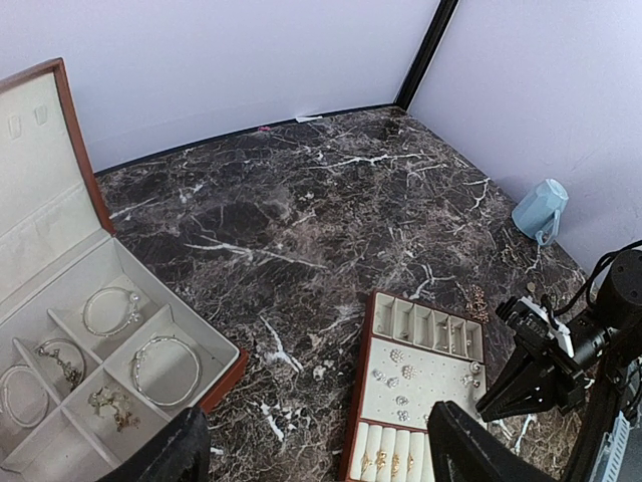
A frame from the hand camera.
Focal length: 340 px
quick q: pixel <287, 16> under 40 inches from the cam? (yes/no)
yes

Range to pixel <529, 213> (inches)?
approx. 22.8 inches

depth from camera for pixel <282, 299>
Measure in inches.
approx. 14.6 inches

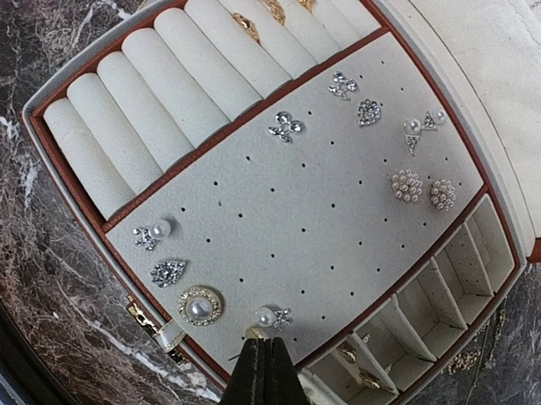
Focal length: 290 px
quick q: pixel <423, 50> under 3 inches from the cam? (yes/no)
no

Range to pixel <112, 197> (inches)?
approx. 3.8 inches

depth from camera for pixel <231, 51>
Measure in inches.
approx. 4.0 inches

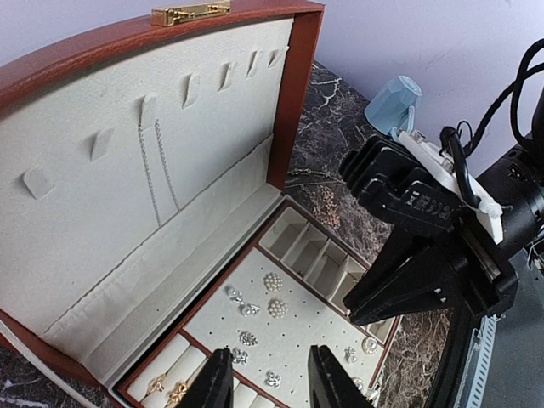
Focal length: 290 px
quick q: pixel <240, 110> under 9.1 inches from the cam? (yes/no)
yes

Range to pixel <368, 87> (inches)?
approx. 25.7 inches

depth from camera for pixel <300, 300>
Measure in inches.
approx. 8.7 inches

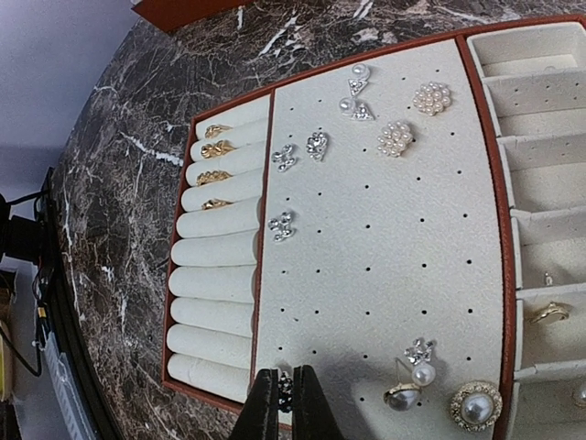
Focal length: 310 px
quick q: pixel <307, 255> under 3 inches from the cam? (yes/no)
no

Range to pixel <502, 232> (inches)?
approx. 3.1 inches

depth from camera for pixel <460, 409>
Measure in inches.
approx. 2.7 inches

